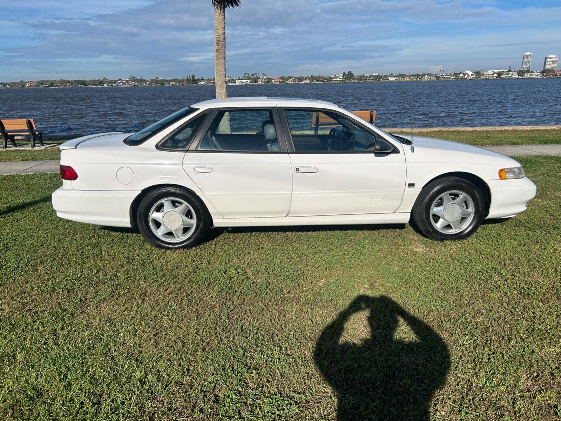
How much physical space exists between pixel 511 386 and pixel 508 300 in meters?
1.11

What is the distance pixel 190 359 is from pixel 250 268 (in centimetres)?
141

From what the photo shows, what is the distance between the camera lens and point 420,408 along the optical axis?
2.40 meters

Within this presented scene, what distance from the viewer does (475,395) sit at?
248 cm

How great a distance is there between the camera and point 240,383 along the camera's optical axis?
2.57 m

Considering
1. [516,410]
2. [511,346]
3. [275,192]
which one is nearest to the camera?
[516,410]

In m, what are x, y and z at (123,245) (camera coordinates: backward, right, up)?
(-4.70, -1.78, -0.40)

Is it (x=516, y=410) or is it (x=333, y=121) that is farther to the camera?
(x=333, y=121)

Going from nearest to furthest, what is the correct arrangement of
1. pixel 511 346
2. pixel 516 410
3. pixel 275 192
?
1. pixel 516 410
2. pixel 511 346
3. pixel 275 192

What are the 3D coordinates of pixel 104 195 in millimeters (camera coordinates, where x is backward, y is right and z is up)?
(-4375, -1866, 154)

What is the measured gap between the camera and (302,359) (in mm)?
2783

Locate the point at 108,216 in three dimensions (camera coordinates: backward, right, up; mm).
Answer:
(-4469, -1865, -66)

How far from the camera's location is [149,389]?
2.53 meters

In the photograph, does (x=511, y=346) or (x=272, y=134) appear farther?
(x=272, y=134)

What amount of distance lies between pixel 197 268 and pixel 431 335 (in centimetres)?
226

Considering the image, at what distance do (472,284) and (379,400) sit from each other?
179 cm

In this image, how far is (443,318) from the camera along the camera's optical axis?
323 centimetres

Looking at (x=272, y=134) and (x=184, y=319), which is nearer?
(x=184, y=319)

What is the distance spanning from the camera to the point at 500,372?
2.65 metres

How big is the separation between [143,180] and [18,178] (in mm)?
4932

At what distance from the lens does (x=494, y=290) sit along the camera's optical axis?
3.63 m

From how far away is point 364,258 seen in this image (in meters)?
4.33

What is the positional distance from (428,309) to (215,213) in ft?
7.81
